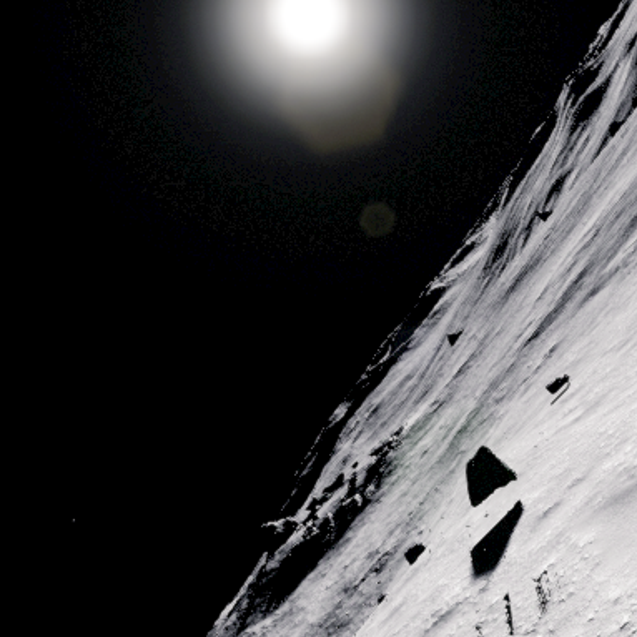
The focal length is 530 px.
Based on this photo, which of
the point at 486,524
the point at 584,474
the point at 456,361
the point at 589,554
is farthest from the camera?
the point at 456,361

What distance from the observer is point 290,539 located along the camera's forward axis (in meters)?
46.9

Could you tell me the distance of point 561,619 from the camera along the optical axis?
3.27 metres

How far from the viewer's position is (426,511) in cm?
2078

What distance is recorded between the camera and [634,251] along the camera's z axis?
15.4 metres

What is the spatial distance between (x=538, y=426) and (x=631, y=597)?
7426mm

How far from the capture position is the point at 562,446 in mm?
6769

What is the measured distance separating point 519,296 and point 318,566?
22.7 m

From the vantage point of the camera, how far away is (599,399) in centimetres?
754

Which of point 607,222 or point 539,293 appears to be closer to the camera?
point 607,222

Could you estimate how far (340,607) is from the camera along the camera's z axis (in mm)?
24746

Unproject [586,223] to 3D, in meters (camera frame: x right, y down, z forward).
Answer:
(15.68, -5.53, 28.71)

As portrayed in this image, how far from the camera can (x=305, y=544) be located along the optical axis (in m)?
40.4

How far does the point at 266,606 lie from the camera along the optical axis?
3872 cm

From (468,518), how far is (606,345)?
17.5ft

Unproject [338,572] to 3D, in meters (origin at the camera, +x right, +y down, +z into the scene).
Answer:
(1.41, 13.86, 30.72)

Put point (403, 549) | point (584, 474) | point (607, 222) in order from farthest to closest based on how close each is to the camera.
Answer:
1. point (607, 222)
2. point (403, 549)
3. point (584, 474)

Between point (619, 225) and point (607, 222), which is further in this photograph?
point (607, 222)

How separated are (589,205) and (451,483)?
21.8 meters

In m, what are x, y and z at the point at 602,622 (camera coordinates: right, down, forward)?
(1.58, 1.66, 2.87)

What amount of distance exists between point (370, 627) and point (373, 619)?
0.30 metres

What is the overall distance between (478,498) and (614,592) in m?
3.34

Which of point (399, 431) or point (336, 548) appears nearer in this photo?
point (336, 548)
